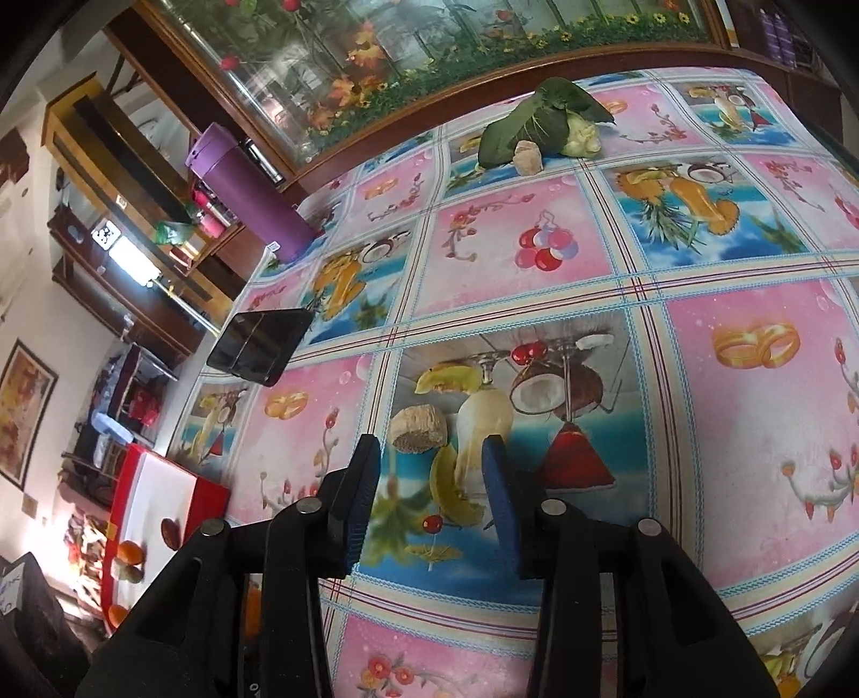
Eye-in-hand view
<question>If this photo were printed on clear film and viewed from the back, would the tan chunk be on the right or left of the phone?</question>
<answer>left</answer>
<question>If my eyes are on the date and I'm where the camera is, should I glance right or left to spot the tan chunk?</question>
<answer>right</answer>
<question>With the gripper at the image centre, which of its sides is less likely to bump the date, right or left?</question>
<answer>right</answer>
